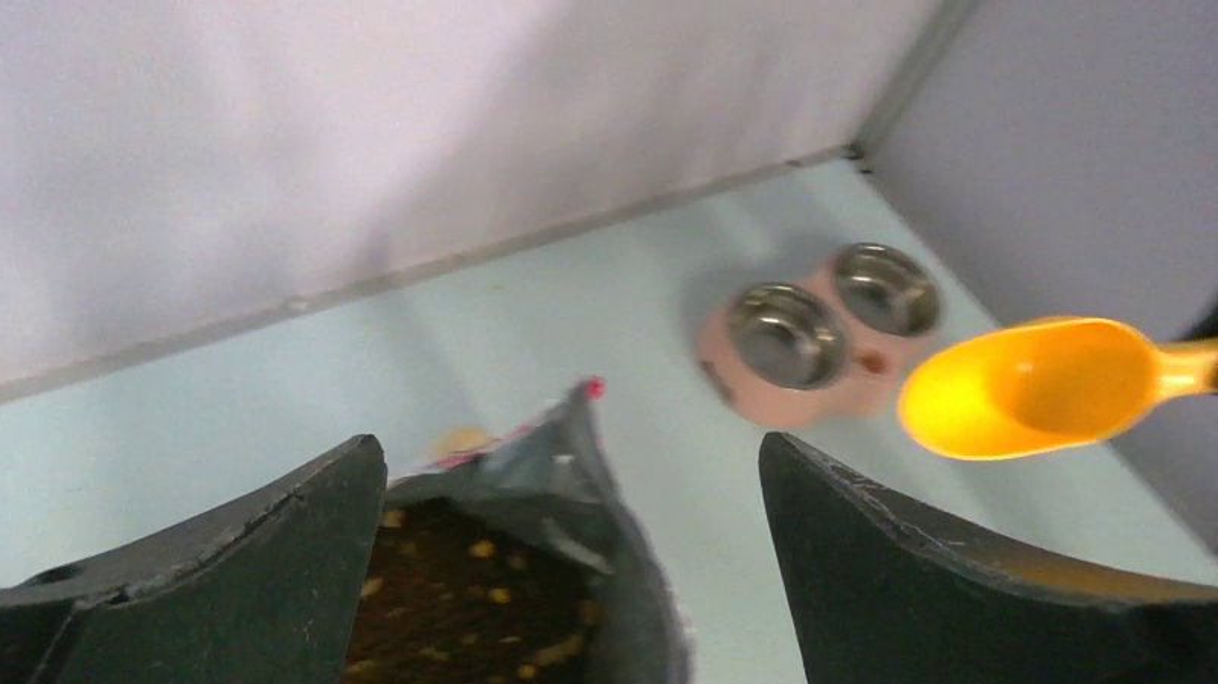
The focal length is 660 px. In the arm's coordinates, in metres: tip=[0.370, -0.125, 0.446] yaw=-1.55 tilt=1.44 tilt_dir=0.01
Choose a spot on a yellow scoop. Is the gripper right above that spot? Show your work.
Yellow scoop: at (1035, 389)
Going straight down, the gripper lands at: (505, 657)
Offset right in the image: about 0.235 m
Offset up in the image: about 0.089 m
Image right, in the arm's axes = (cos(yaw), sin(yaw)) = (cos(-1.55), sin(-1.55)) = (0.021, -1.000)
Image up, in the arm's axes = (-sin(yaw), cos(yaw)) = (1.000, 0.021)
Move = offset right * image right + offset up * image up = 0.235 * (0.021, -1.000) + 0.089 * (1.000, 0.021) = (0.094, -0.233) m
Goal = tip + move = (0.370, -0.125) + (0.094, -0.233) = (0.464, -0.358) m
Length of the move = sqrt(0.094^2 + (-0.233)^2) = 0.251 m
Lined up (within 0.02 m)? 0.251 >= 0.02, so no
